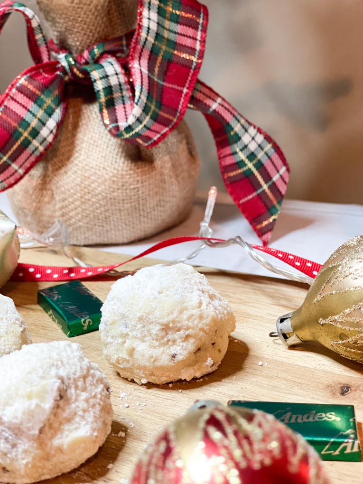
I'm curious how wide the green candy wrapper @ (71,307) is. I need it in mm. 19 mm
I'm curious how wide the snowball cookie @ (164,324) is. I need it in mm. 45 mm
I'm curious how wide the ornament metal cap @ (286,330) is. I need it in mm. 11 mm
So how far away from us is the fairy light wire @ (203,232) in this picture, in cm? 34.7 cm
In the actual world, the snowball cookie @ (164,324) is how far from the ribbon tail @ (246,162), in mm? 126 mm
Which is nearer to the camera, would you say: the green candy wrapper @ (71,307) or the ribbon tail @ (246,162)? the green candy wrapper
